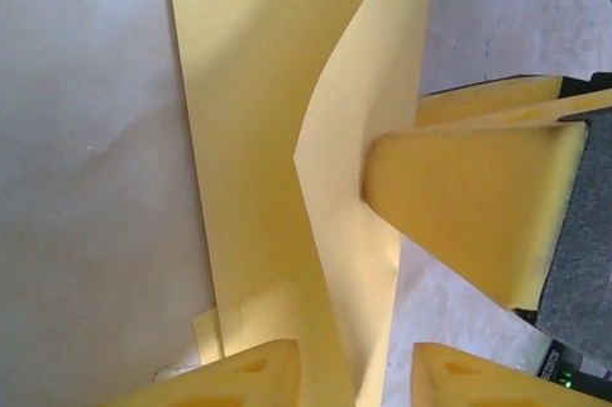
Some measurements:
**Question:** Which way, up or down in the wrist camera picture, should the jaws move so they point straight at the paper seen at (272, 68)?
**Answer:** It has to go up to point at the paper seen at (272, 68).

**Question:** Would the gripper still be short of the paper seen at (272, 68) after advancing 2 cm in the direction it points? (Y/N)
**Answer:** Y

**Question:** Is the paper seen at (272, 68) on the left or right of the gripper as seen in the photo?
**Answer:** Looks like left.

